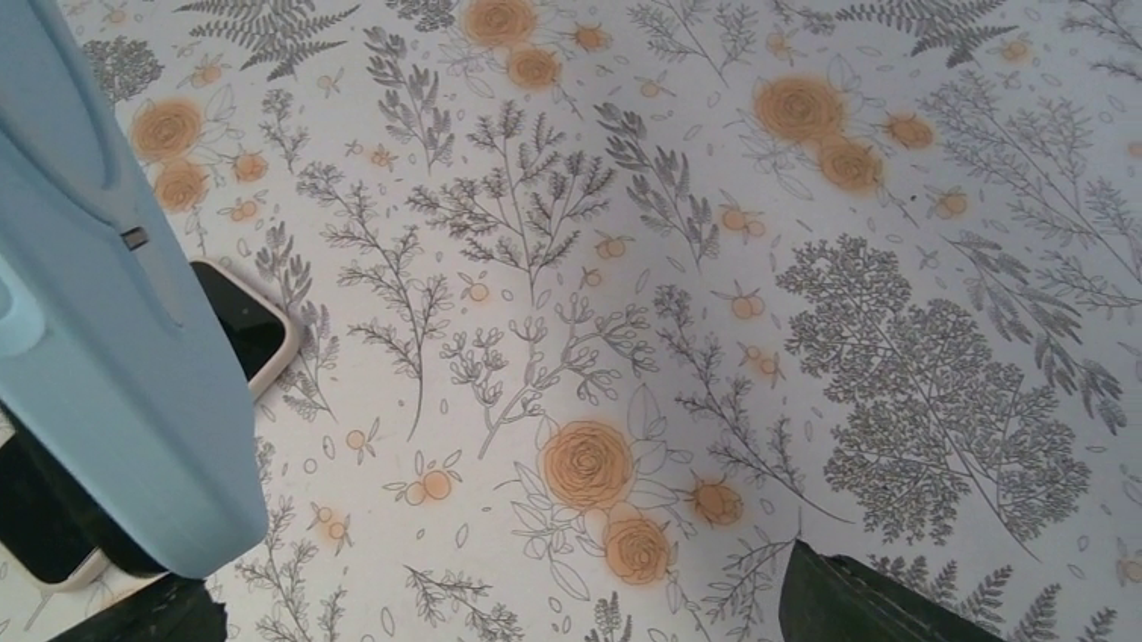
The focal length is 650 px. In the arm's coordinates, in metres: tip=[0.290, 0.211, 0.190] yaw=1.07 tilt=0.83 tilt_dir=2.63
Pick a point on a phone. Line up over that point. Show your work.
Phone: at (11, 503)
Spot straight below the gripper: (519, 620)
Error right in the picture ≈ -0.218 m
Error up in the picture ≈ 0.046 m
Picture right, in the arm's axes = (cos(yaw), sin(yaw)) = (cos(1.07), sin(1.07)) = (0.480, 0.877)
Picture up, in the arm's axes = (-sin(yaw), cos(yaw)) = (-0.877, 0.480)
Move = error right × picture right + error up × picture up = -0.218 × (0.480, 0.877) + 0.046 × (-0.877, 0.480) = (-0.145, -0.169) m
New position = tip + move = (0.290, 0.211) + (-0.145, -0.169) = (0.145, 0.042) m
Length of the move = √((-0.145)² + (-0.169)²) = 0.223 m
Lined up before moving (within 0.02 m)? 0.223 ≥ 0.02, so no
